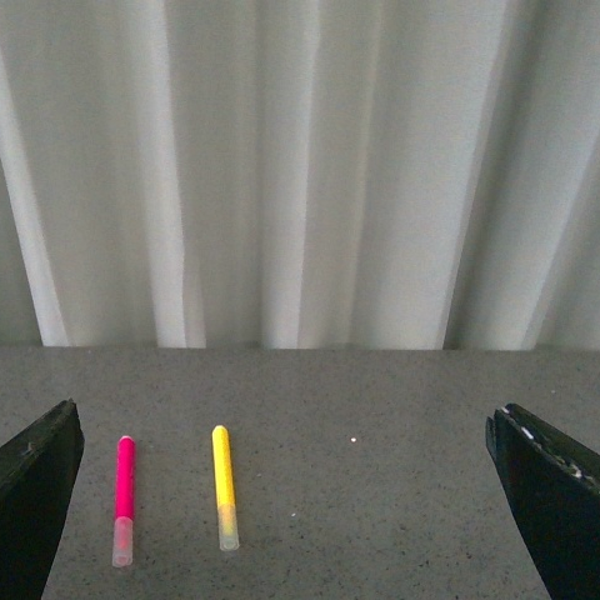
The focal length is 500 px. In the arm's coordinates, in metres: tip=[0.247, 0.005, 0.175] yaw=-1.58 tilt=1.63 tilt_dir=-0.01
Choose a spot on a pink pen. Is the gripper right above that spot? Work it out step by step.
Pink pen: at (126, 449)
Going straight down, the gripper lands: below the image
Gap right in the image ≈ -0.124 m
Gap up in the image ≈ 0.284 m
Image right, in the arm's axes = (cos(yaw), sin(yaw)) = (cos(-1.58), sin(-1.58)) = (-0.009, -1.000)
Image up, in the arm's axes = (-sin(yaw), cos(yaw)) = (1.000, -0.009)
Move = gap right × image right + gap up × image up = -0.124 × (-0.009, -1.000) + 0.284 × (1.000, -0.009) = (0.285, 0.121) m
Target = tip + move = (0.247, 0.005) + (0.285, 0.121) = (0.532, 0.126) m
Length of the move = √(0.285² + 0.121²) = 0.310 m
Lined up (within 0.02 m)? 0.310 ≥ 0.02, so no
